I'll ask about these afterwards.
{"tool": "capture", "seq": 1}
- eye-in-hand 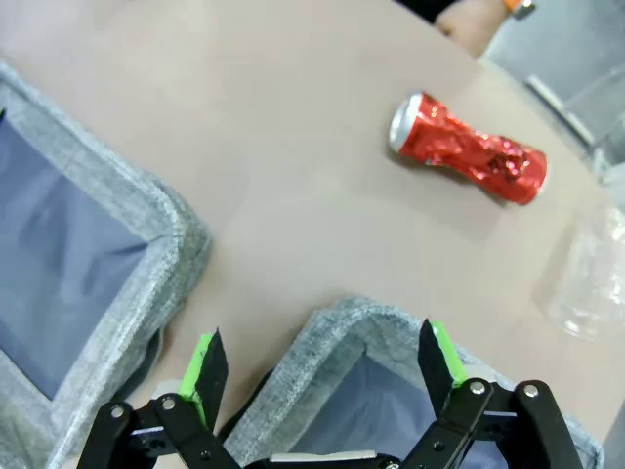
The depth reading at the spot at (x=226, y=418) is 22.7 cm.
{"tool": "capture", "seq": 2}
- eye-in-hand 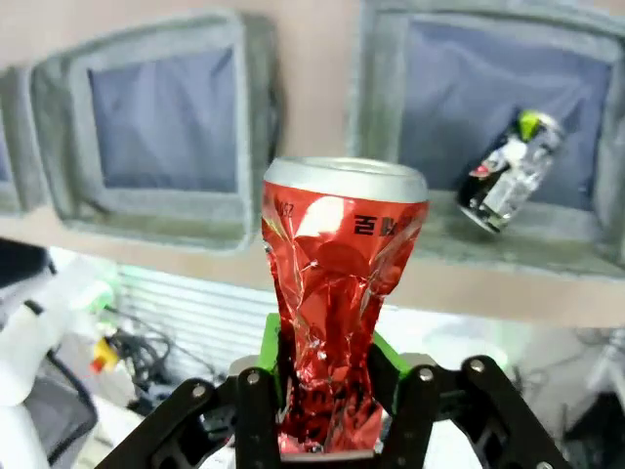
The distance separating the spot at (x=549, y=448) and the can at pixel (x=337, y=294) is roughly 7.6 cm.
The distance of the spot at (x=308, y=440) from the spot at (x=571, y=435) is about 230.3 cm.
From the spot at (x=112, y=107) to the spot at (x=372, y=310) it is 41.0 cm.
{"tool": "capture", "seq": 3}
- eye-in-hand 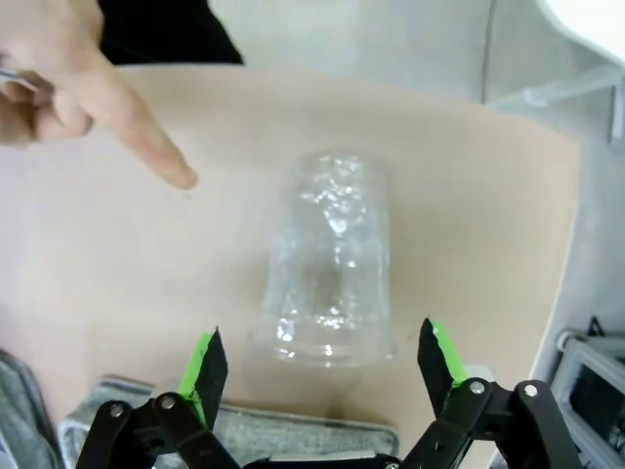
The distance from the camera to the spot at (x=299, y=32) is 100.3 cm.
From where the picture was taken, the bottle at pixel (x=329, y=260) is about 23.7 cm away.
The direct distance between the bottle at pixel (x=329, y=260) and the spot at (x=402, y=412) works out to 14.7 cm.
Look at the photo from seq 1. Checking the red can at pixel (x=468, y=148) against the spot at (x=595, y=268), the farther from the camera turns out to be the spot at (x=595, y=268).
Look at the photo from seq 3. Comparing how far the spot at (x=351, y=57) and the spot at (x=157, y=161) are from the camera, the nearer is the spot at (x=157, y=161).
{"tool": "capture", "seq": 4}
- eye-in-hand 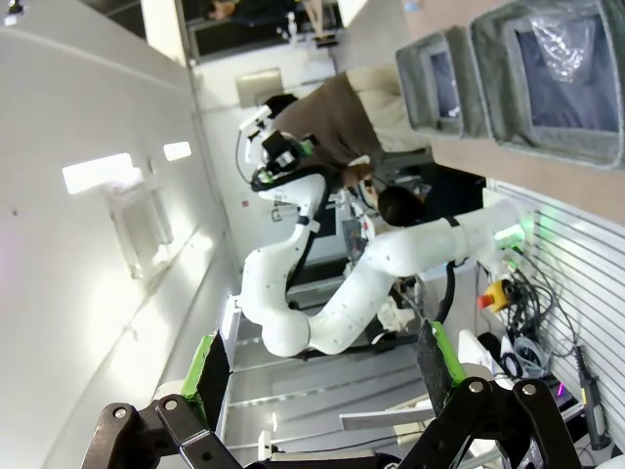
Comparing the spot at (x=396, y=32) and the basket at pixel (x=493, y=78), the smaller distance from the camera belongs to the basket at pixel (x=493, y=78).
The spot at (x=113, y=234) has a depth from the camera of 244.8 cm.
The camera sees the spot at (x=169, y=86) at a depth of 439.2 cm.
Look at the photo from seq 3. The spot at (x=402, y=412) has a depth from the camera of 26.9 cm.
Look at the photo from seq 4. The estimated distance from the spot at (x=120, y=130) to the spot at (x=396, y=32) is 262.2 cm.
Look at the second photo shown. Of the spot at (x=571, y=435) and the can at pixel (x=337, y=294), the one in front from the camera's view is the can at pixel (x=337, y=294).
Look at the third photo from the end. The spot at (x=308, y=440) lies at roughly 11.8 cm from the camera.
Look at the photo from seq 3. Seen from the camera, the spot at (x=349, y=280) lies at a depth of 23.8 cm.
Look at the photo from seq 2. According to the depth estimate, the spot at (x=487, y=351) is 51.9 cm from the camera.
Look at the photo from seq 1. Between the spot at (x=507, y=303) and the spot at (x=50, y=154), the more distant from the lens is the spot at (x=507, y=303).
